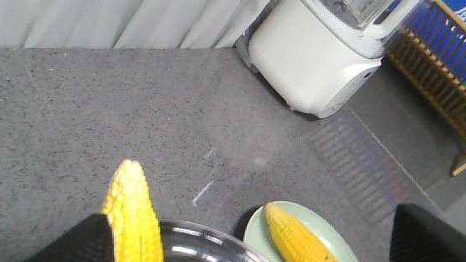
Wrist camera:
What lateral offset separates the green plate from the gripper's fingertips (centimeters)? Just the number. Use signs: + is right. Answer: 1
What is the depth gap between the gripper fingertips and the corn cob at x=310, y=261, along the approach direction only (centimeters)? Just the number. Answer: 29
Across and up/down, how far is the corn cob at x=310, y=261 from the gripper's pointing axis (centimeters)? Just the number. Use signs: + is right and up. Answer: [7, -24]
